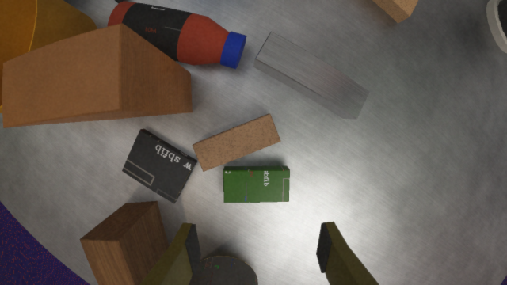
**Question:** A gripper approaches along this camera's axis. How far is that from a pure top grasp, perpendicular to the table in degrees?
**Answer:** around 7°

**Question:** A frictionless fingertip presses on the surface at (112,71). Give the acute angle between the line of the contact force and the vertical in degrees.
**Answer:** around 0°

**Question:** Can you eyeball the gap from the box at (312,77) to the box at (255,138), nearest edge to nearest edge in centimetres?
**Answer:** around 3.1 centimetres

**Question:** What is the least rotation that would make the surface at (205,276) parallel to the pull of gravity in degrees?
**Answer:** around 0°

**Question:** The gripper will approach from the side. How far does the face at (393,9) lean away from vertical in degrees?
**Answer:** around 0°

